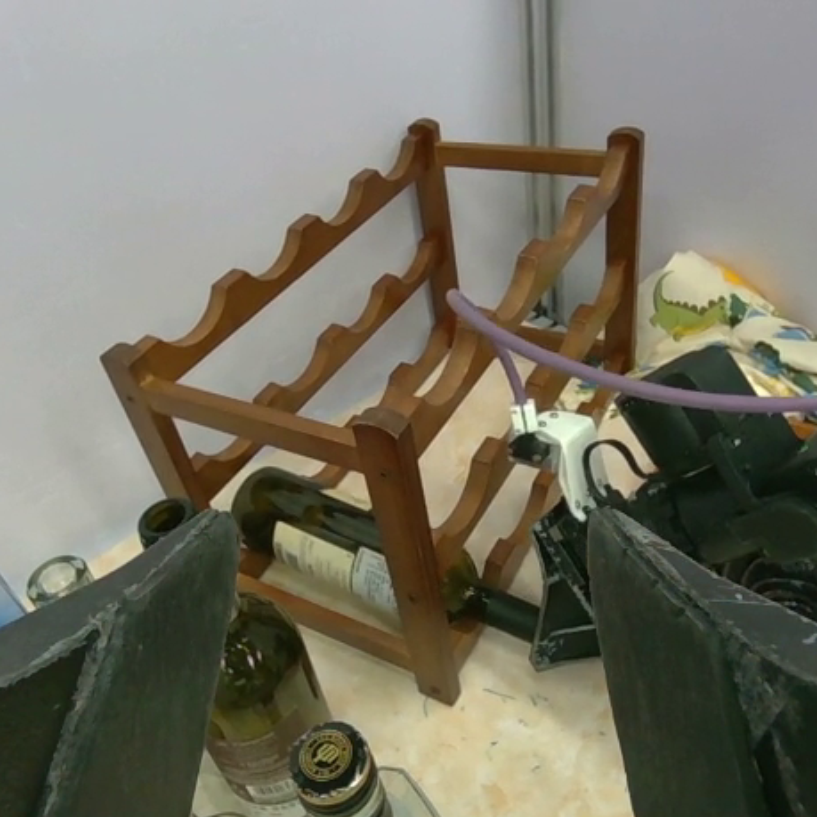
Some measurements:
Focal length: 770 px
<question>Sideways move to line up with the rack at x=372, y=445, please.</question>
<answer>2.0 centimetres to the left</answer>
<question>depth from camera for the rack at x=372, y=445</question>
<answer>~41.4 centimetres</answer>
